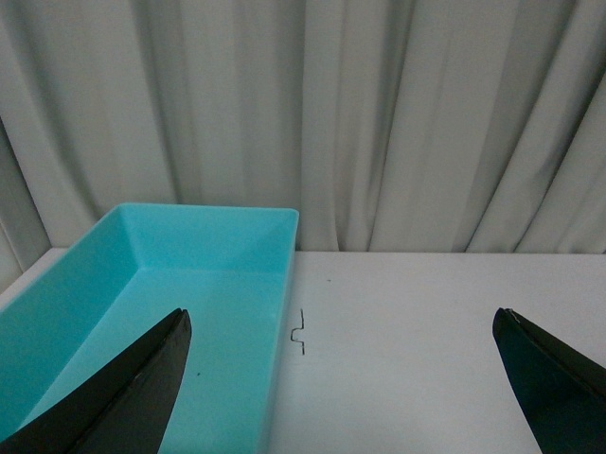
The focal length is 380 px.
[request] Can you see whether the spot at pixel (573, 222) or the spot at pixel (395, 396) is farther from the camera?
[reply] spot at pixel (573, 222)
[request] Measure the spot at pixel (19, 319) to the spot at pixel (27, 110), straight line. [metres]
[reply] 0.266
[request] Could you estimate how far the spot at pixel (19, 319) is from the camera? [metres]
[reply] 0.346
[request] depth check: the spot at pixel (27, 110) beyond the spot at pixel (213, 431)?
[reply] yes
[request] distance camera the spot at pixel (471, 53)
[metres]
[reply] 0.426
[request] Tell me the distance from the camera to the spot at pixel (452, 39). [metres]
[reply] 0.416
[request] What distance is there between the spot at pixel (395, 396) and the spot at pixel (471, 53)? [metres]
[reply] 0.384
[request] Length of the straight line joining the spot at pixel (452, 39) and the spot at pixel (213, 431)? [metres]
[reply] 0.471
